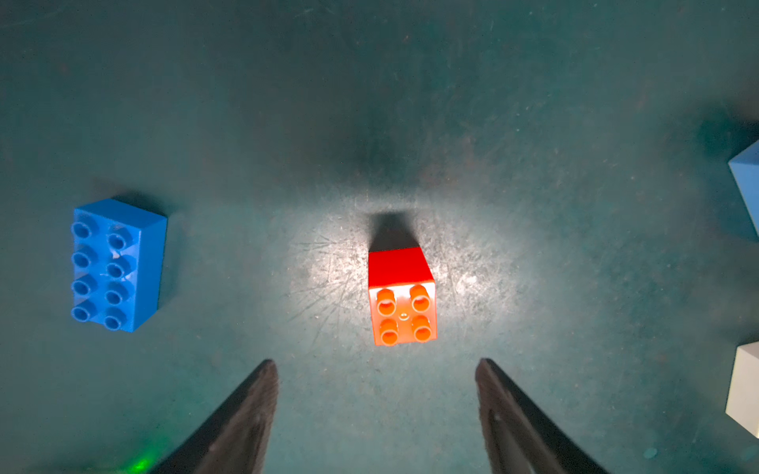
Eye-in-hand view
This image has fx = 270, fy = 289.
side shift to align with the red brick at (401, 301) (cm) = right: 1
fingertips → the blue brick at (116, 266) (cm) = 15
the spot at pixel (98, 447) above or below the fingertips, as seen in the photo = below
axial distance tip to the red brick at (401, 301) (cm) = 4
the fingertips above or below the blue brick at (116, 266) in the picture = below
